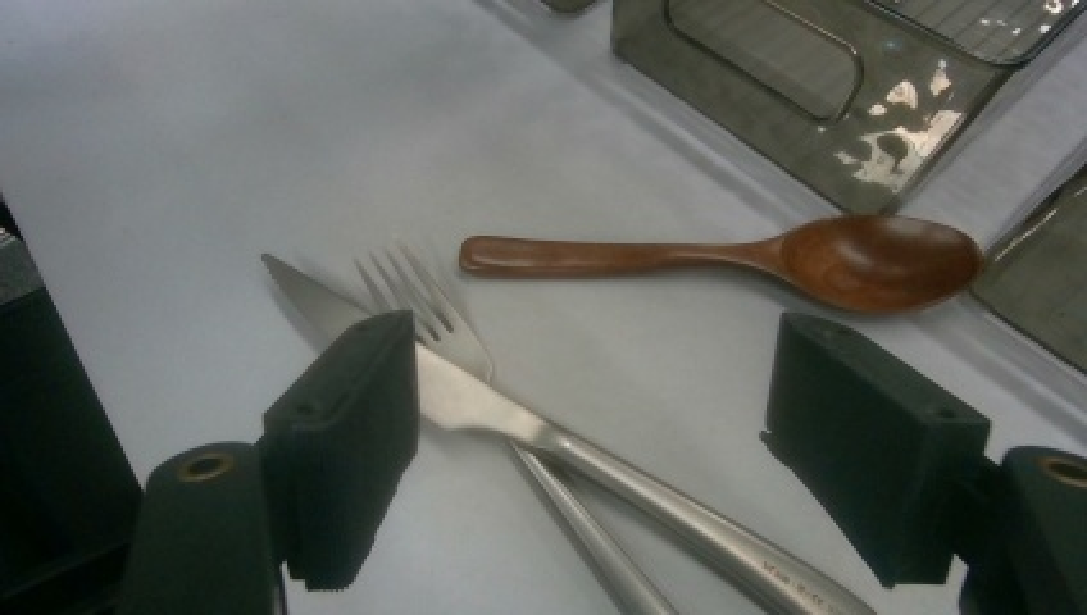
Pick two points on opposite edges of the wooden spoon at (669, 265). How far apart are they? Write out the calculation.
Physical size ≈ 18.1 cm
Endpoints: (460, 265), (980, 265)
Size in pixels = 980 − 460 = 520 px
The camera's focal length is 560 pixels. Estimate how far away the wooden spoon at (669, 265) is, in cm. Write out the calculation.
Distance = focal length × physical size / size in pixels = 560 × 18.1 / 520 = 19.5 cm
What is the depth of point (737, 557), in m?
0.162
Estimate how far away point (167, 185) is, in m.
0.244
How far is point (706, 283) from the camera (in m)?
0.210
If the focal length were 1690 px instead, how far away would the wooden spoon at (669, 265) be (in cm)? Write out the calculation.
Distance = focal length × physical size / size in pixels = 1690 × 18.1 / 520 = 58.8 cm
